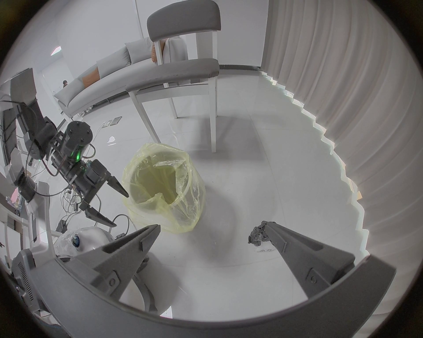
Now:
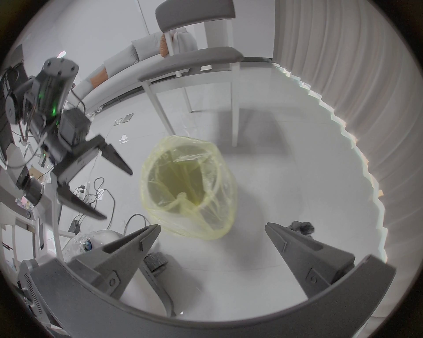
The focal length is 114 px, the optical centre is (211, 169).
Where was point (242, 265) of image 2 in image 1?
[217, 262]
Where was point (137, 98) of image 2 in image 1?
[127, 101]
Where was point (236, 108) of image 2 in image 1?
[213, 118]
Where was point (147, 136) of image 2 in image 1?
[133, 140]
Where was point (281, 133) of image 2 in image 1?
[259, 140]
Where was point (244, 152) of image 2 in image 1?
[222, 157]
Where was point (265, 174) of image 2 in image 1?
[241, 178]
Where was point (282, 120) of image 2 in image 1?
[262, 127]
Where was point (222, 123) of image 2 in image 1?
[204, 130]
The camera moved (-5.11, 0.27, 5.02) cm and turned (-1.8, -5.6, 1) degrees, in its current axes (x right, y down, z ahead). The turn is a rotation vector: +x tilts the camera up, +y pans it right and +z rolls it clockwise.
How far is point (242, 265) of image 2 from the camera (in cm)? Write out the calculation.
Same point in image 1: (217, 262)
Lens distortion: too large to triangulate
Depth ≈ 35.4 cm
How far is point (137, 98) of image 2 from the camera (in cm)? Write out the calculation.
Same point in image 1: (127, 101)
Lens distortion: too large to triangulate
Depth ≈ 126.7 cm
